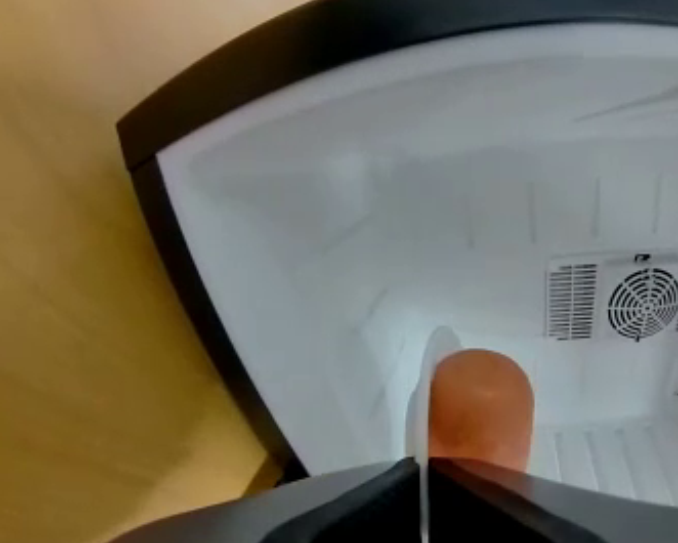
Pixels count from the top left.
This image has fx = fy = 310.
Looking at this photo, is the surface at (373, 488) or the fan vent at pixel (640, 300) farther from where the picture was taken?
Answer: the fan vent at pixel (640, 300)
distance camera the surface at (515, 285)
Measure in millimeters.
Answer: 266 millimeters
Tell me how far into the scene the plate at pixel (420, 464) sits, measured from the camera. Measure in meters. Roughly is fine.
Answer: 0.09 meters
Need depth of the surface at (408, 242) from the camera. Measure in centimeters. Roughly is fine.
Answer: 29 centimeters
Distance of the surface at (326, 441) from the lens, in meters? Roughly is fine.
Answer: 0.17 meters
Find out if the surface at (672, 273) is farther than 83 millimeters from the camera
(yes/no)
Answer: yes
